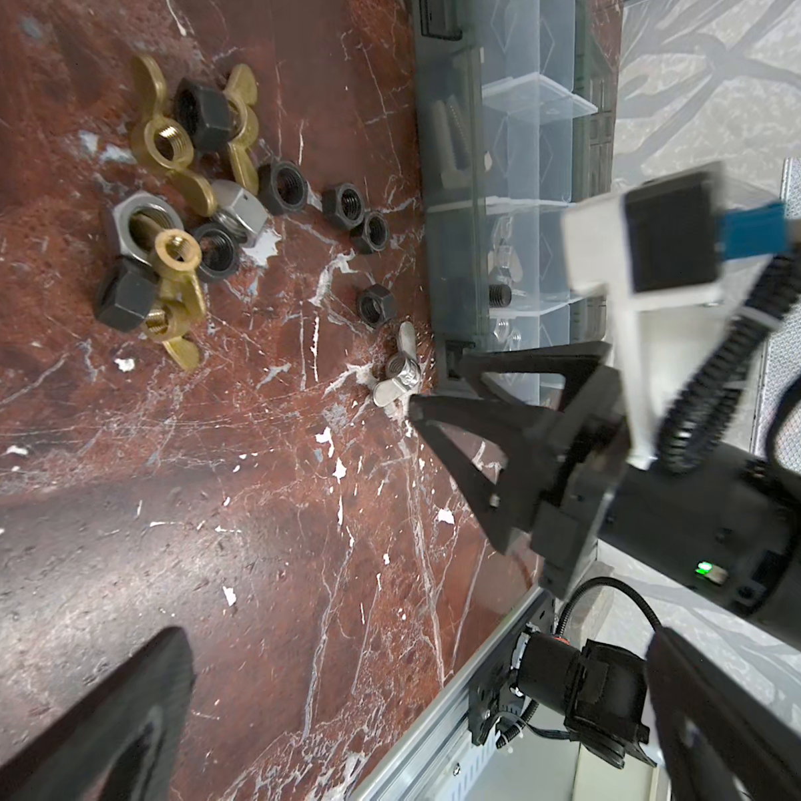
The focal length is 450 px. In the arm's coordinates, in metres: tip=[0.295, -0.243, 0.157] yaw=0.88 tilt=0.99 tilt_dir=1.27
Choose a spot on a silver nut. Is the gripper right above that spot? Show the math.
Silver nut: pixel (143, 204)
Where the gripper would land: (129, 504)
Error right in the image ≈ 0.007 m
Error up in the image ≈ 0.106 m
Image right, in the arm's axes = (cos(yaw), sin(yaw)) = (cos(0.88), sin(0.88)) = (0.637, 0.771)
Image up, in the arm's axes = (-sin(yaw), cos(yaw)) = (-0.771, 0.637)
Move = error right · image right + error up · image up = 0.007 · (0.637, 0.771) + 0.106 · (-0.771, 0.637) = (-0.077, 0.073) m
Target = tip + move = (0.295, -0.243) + (-0.077, 0.073) = (0.218, -0.170) m
Distance to move = √((-0.077)² + 0.073²) = 0.106 m
Lined up (within 0.02 m)? 0.106 ≥ 0.02, so no
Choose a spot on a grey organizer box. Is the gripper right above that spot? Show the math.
Grey organizer box: pixel (499, 107)
Where the gripper would land: (129, 504)
Error right in the image ≈ 0.233 m
Error up in the image ≈ 0.207 m
Image right, in the arm's axes = (cos(yaw), sin(yaw)) = (cos(0.88), sin(0.88)) = (0.637, 0.771)
Image up, in the arm's axes = (-sin(yaw), cos(yaw)) = (-0.771, 0.637)
Move = error right · image right + error up · image up = 0.233 · (0.637, 0.771) + 0.207 · (-0.771, 0.637) = (-0.011, 0.312) m
Target = tip + move = (0.295, -0.243) + (-0.011, 0.312) = (0.284, 0.069) m
Distance to move = √((-0.011)² + 0.312²) = 0.312 m
Lined up (within 0.02 m)? 0.312 ≥ 0.02, so no
